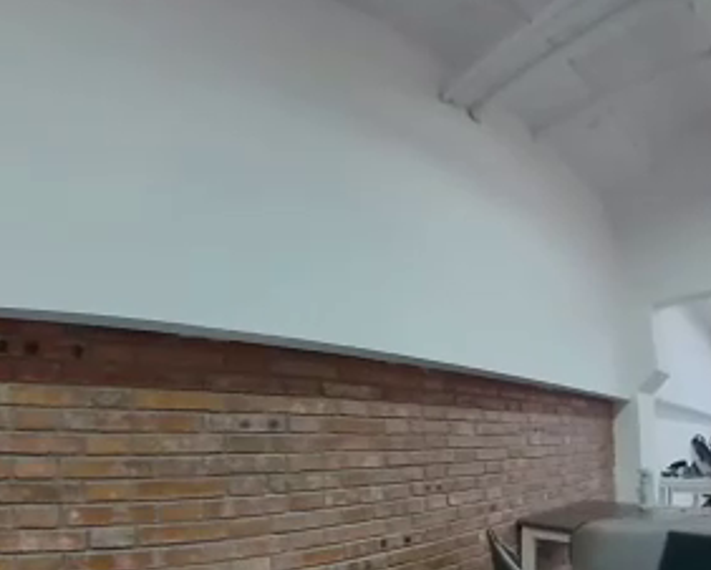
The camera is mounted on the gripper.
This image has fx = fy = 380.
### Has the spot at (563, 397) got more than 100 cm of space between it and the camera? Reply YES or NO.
YES

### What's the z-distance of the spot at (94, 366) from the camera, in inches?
34.4 in

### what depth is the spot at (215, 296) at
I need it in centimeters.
97.6 cm

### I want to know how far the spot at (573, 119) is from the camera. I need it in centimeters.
237.5 cm

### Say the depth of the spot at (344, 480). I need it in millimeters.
1088 mm

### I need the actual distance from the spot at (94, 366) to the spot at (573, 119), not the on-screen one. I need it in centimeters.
286.2 cm

